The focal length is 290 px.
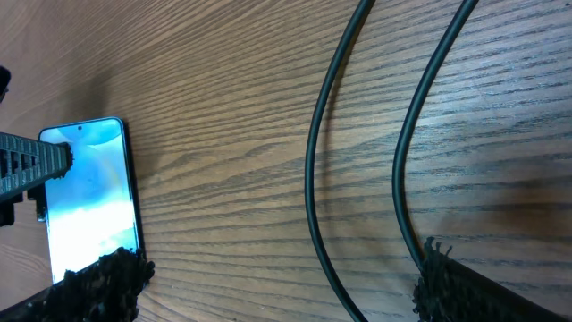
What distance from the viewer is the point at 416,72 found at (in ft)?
0.428

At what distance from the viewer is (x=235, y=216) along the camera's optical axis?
0.196m

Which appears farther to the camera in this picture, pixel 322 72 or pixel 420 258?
pixel 322 72

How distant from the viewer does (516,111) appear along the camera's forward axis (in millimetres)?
111

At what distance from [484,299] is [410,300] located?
0.076 metres

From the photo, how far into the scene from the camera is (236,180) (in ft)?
0.636

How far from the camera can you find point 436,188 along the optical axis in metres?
0.127

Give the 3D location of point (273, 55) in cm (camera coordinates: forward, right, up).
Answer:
(17.4, -0.6, 6.2)

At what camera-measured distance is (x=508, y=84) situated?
0.368 ft

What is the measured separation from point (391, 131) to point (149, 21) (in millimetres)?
221

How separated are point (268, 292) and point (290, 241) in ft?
0.130

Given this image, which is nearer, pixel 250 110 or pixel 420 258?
pixel 420 258

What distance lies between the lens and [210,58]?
204 mm

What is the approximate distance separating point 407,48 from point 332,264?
114 millimetres

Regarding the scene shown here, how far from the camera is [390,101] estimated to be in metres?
0.137

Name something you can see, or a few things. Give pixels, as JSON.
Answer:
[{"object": "cable", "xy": [310, 180]}]

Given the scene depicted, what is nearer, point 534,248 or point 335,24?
point 534,248

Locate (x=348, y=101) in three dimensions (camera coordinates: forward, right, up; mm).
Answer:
(149, 33, 30)
